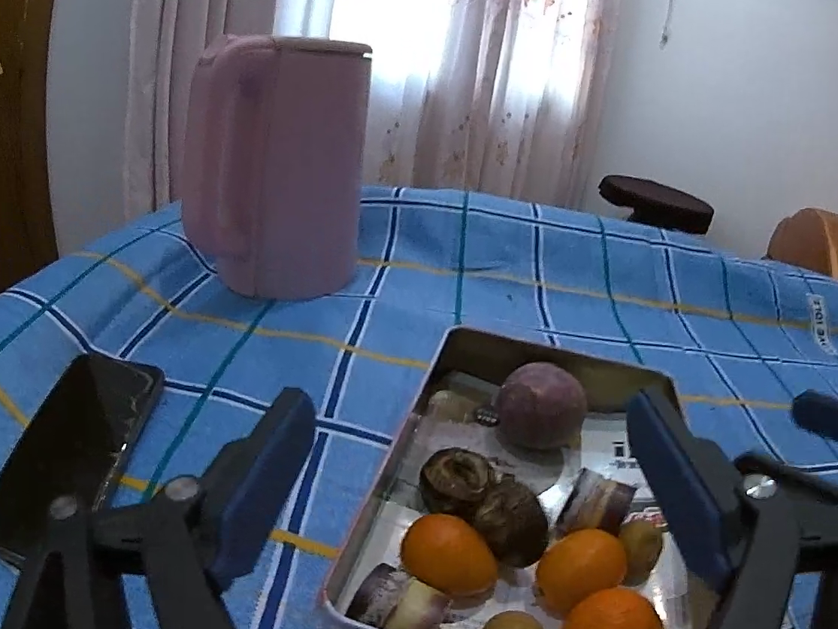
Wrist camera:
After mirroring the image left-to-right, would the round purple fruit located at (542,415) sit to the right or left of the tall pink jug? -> left
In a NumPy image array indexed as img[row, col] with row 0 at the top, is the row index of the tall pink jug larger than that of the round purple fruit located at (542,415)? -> no
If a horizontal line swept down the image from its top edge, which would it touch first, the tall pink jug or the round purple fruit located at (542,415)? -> the tall pink jug
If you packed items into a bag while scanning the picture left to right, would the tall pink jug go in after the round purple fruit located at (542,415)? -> no
